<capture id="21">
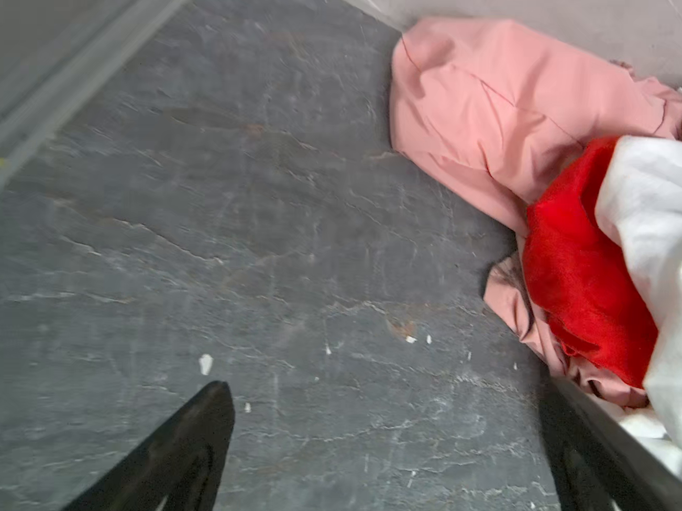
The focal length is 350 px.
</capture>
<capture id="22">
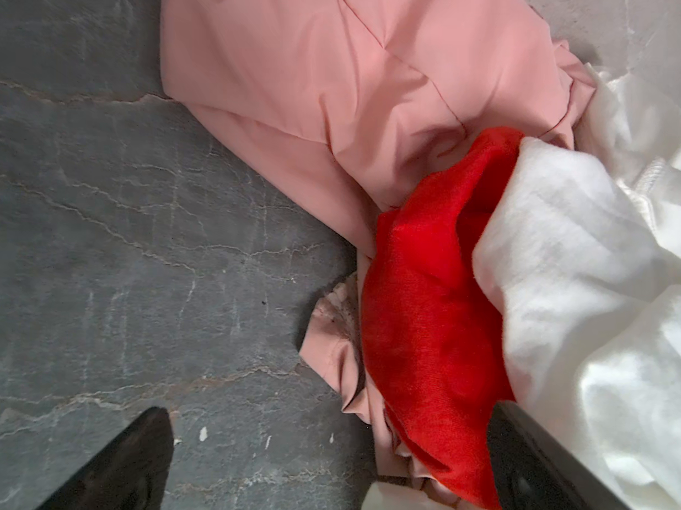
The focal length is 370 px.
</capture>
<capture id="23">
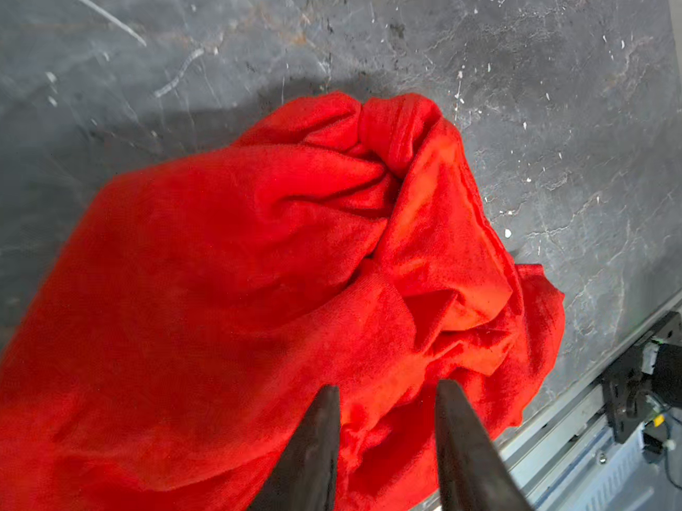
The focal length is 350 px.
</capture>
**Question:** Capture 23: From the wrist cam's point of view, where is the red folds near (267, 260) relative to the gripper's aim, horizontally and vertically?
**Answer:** To point right at the red folds near (267, 260), I need to shift 5.0 cm left and 0.2 cm up.

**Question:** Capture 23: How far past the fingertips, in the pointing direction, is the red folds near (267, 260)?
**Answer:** Along the gripper's pointing direction, the red folds near (267, 260) lies ahead of the fingertips by 6.3 cm.

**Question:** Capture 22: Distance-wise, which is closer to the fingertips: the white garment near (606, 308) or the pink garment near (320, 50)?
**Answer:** In the comparison of the white garment near (606, 308) and the pink garment near (320, 50), the gripper's nearest is the white garment.

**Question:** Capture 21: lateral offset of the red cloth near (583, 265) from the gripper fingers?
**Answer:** Relative to the jaws, the side-to-side position of the red cloth near (583, 265) is 13.6 cm right.

